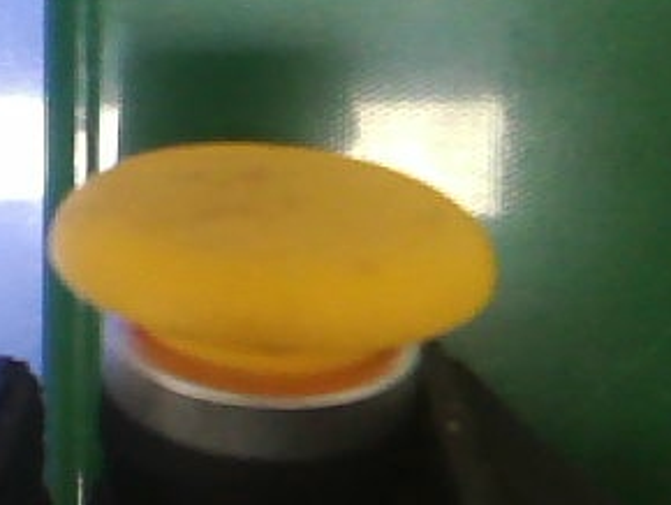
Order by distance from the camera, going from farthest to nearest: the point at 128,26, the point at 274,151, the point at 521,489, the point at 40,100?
the point at 40,100 > the point at 128,26 > the point at 274,151 > the point at 521,489

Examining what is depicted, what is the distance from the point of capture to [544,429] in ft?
0.57

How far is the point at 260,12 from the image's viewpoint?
0.545ft

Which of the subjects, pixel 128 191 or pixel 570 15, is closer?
pixel 128 191

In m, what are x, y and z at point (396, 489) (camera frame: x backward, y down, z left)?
(-0.110, 0.022, -0.006)

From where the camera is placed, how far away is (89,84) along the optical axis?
167 mm

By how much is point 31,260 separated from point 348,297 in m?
0.15

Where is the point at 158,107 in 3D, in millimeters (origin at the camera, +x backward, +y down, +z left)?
(-167, -22, 26)

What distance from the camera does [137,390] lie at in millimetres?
103

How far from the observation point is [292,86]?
168 mm

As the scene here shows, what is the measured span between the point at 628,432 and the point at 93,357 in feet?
0.26

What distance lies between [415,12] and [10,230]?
0.11 metres

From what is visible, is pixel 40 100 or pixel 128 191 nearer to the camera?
pixel 128 191

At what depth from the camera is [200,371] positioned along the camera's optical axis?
4.00 inches

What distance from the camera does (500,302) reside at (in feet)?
0.57

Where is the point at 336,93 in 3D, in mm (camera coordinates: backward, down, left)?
(-168, -24, 0)

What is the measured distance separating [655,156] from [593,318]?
0.083 ft

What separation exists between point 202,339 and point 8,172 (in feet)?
0.47

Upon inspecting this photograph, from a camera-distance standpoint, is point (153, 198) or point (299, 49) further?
point (299, 49)

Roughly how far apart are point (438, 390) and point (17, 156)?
0.470 feet

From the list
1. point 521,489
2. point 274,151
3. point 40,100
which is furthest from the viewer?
point 40,100

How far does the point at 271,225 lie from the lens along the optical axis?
0.11 m

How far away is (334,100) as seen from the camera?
168 mm
